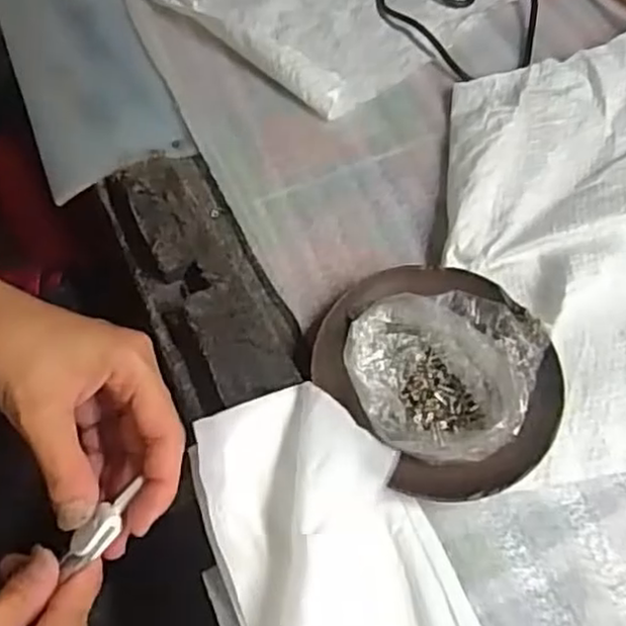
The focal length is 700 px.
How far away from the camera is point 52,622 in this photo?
292mm

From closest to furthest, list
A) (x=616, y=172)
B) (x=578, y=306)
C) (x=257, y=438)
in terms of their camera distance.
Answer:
1. (x=257, y=438)
2. (x=578, y=306)
3. (x=616, y=172)

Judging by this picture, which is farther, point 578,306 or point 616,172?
point 616,172

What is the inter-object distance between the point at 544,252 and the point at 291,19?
237 mm

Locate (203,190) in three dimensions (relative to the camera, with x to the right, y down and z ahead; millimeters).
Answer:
(-67, -75, 417)

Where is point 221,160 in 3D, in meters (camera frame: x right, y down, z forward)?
(-0.056, -0.095, 0.419)

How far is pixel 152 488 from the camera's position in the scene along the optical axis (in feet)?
1.042

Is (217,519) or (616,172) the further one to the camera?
(616,172)

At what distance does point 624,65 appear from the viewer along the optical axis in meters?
0.455

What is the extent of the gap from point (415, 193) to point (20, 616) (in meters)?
0.294

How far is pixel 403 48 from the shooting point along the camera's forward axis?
46.6 centimetres

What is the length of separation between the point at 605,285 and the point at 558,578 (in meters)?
0.149

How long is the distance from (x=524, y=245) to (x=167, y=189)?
0.666 ft

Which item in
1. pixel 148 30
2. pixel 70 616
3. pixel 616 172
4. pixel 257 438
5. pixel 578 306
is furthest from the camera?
pixel 148 30

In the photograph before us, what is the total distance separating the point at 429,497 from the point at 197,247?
170 mm

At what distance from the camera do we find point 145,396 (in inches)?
12.64

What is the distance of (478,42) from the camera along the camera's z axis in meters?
0.471

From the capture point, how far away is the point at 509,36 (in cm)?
47.4

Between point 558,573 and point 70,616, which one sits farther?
point 558,573

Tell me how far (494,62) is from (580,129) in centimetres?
7.3

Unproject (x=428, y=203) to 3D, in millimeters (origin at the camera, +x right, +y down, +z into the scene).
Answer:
(68, -67, 419)

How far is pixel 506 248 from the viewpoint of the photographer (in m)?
0.397

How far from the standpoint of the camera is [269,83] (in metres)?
0.447
